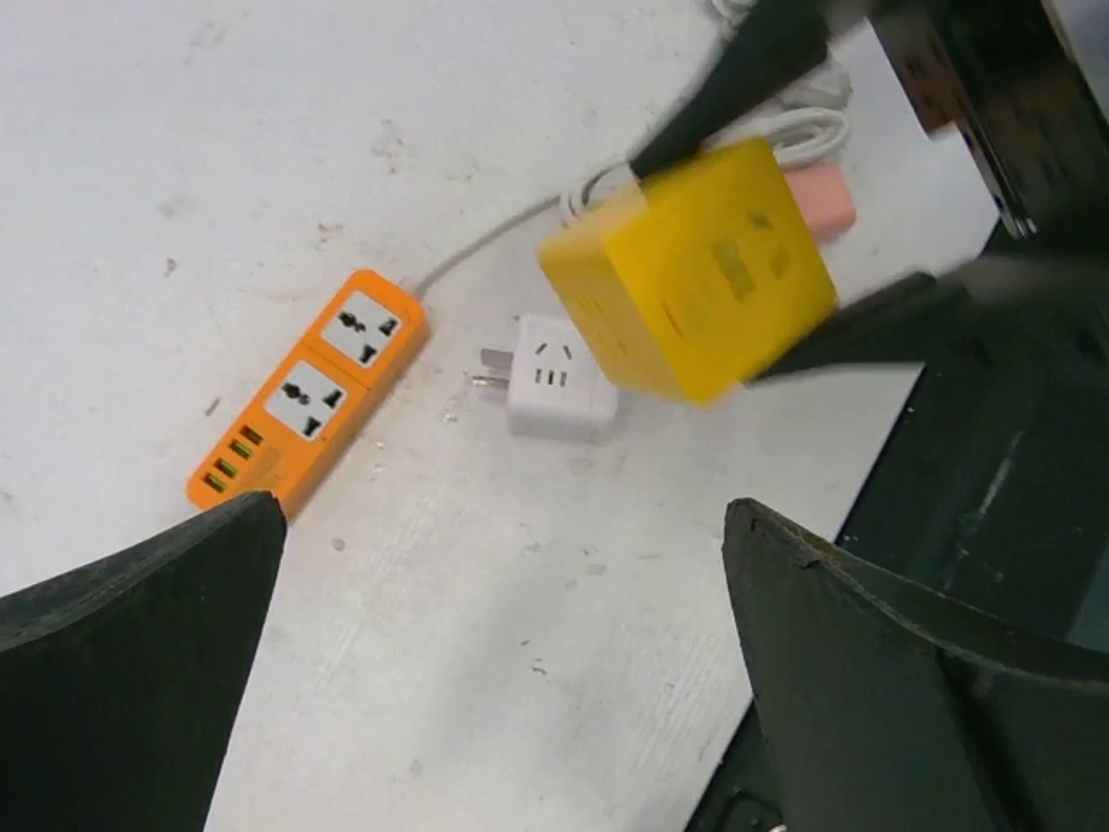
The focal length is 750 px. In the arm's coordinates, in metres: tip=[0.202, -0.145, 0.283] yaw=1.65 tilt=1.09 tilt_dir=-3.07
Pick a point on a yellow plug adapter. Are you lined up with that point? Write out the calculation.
Yellow plug adapter: at (685, 273)
Where the gripper would land, going straight down: (507, 558)
Error right in the image ~ 0.049 m
Error up in the image ~ 0.070 m
Image right, in the arm's axes = (cos(yaw), sin(yaw)) = (cos(1.65), sin(1.65)) = (-0.079, 0.997)
Image up, in the arm's axes = (-sin(yaw), cos(yaw)) = (-0.997, -0.079)
Move = error right * image right + error up * image up = 0.049 * (-0.079, 0.997) + 0.070 * (-0.997, -0.079) = (-0.074, 0.043) m
Target = tip + move = (0.202, -0.145) + (-0.074, 0.043) = (0.128, -0.102) m
Length of the move = sqrt((-0.074)**2 + 0.043**2) = 0.086 m
Lined up (within 0.02 m)? 0.086 >= 0.02, so no
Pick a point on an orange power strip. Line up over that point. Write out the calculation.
Orange power strip: at (293, 432)
Where the gripper would land, going straight down: (507, 558)
Error right in the image ~ -0.115 m
Error up in the image ~ 0.063 m
Image right, in the arm's axes = (cos(yaw), sin(yaw)) = (cos(1.65), sin(1.65)) = (-0.079, 0.997)
Image up, in the arm's axes = (-sin(yaw), cos(yaw)) = (-0.997, -0.079)
Move = error right * image right + error up * image up = -0.115 * (-0.079, 0.997) + 0.063 * (-0.997, -0.079) = (-0.054, -0.120) m
Target = tip + move = (0.202, -0.145) + (-0.054, -0.120) = (0.148, -0.265) m
Length of the move = sqrt((-0.054)**2 + (-0.120)**2) = 0.132 m
Already lined up (within 0.02 m)? 0.132 >= 0.02, so no
